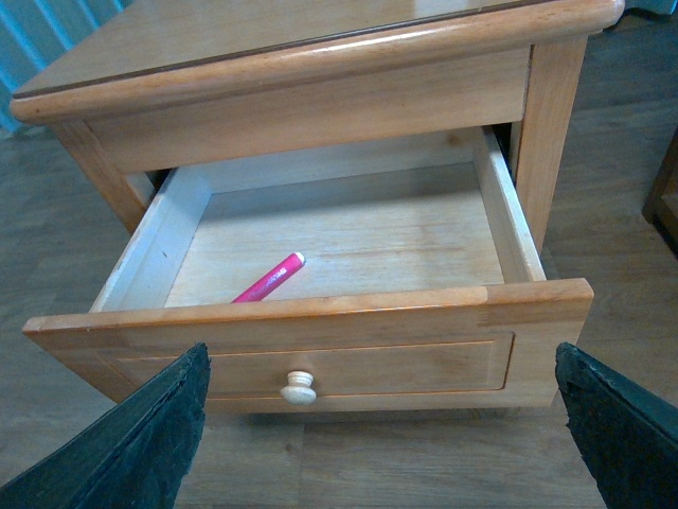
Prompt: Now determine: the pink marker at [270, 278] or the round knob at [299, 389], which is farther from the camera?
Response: The pink marker

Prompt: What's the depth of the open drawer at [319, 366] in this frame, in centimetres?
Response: 29.7 cm

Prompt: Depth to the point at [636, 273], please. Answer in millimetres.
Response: 687 mm

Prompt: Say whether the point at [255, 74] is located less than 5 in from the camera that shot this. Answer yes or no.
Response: No

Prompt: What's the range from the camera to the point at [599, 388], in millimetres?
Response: 83 mm

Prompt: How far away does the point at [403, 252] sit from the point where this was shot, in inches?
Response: 16.3 in

